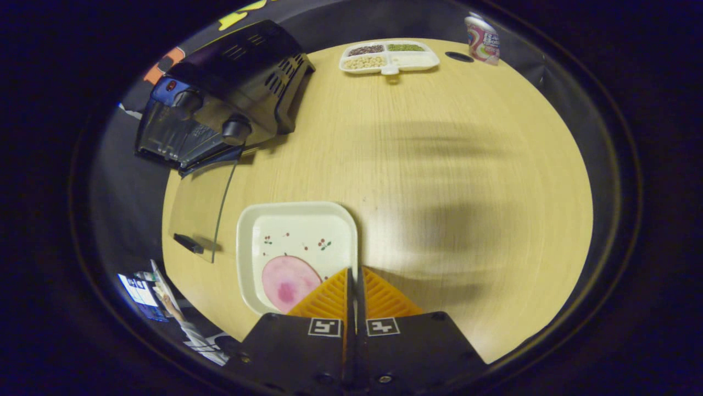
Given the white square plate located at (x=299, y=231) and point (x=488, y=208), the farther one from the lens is the white square plate located at (x=299, y=231).
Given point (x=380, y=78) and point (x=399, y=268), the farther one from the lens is point (x=380, y=78).
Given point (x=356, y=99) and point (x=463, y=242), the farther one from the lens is point (x=356, y=99).
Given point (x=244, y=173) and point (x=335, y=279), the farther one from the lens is point (x=244, y=173).
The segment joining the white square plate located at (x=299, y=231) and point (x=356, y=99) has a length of 19.3 centimetres.
